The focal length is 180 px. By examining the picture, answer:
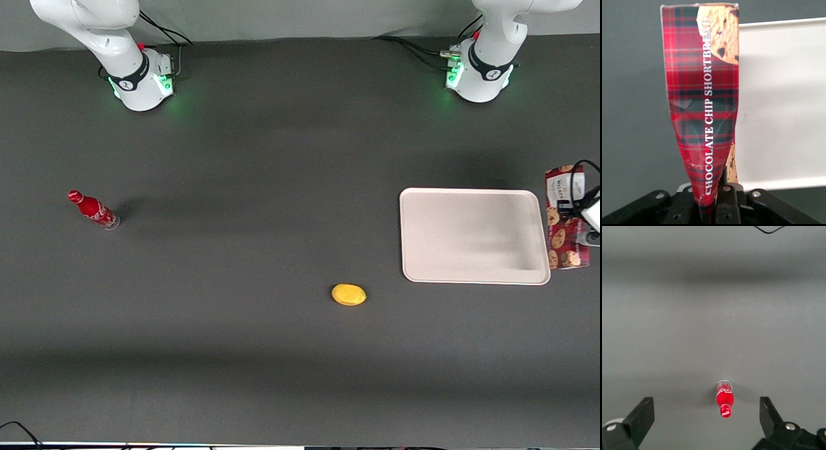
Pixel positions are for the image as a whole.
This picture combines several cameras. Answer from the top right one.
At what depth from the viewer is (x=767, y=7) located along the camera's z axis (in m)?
0.21

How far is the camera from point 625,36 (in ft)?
0.74

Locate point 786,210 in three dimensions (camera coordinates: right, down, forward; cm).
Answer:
(3.7, 5.1, 9.0)

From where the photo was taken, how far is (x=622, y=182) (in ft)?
0.97

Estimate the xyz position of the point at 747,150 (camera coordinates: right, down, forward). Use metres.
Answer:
(0.049, 0.058, 0.268)

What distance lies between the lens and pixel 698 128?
87 millimetres

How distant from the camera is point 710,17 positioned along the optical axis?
8.1 cm

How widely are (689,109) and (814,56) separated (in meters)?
0.21

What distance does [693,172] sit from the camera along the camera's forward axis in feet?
0.30

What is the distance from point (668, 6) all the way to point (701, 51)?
2.4 cm

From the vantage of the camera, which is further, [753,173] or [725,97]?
[753,173]

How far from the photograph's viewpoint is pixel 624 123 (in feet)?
0.86

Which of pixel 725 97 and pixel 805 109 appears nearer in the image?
pixel 725 97

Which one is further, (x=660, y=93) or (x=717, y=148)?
(x=660, y=93)

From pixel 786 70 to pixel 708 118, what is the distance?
185 mm

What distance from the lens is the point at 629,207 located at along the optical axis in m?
0.10

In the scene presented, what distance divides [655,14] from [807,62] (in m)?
0.20
